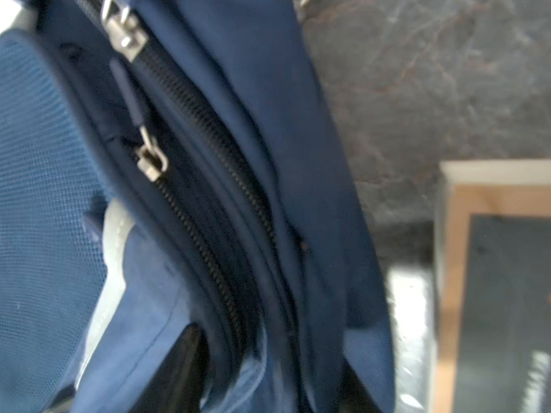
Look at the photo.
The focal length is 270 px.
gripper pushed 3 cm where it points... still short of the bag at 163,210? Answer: no
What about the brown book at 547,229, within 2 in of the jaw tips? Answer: no
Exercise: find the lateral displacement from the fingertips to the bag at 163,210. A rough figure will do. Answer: left 0.03 m
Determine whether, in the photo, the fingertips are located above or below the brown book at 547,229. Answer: below
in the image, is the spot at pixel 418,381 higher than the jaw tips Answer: no
